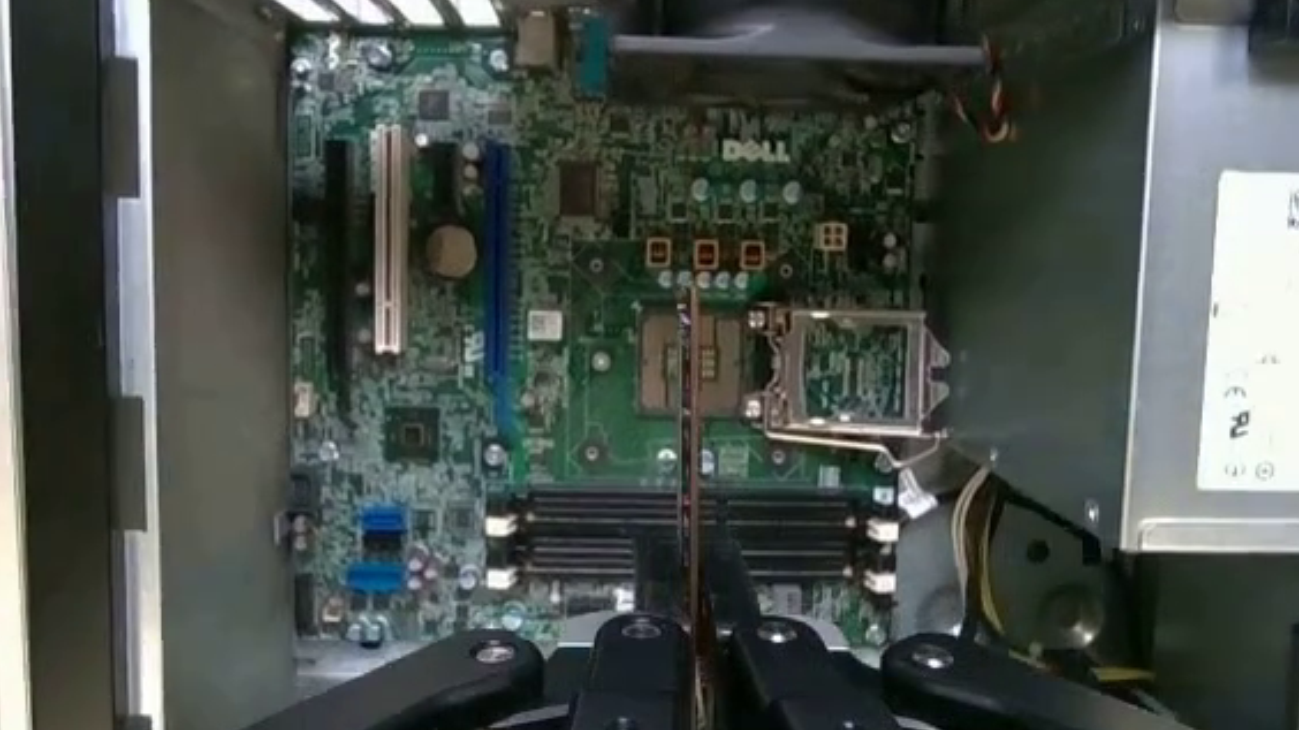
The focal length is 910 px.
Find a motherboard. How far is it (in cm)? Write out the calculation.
Position in the image: (500, 229)
Endpoints: (293, 340), (924, 340)
Apparent size = 924 − 293 = 631 px
Actual size ≈ 24.5 cm
Depth = focal length × actual size ÷ apparent size = 910 × 24.5 ÷ 631 = 35.3 cm
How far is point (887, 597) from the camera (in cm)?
37.4
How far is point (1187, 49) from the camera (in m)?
0.215
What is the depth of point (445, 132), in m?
0.354
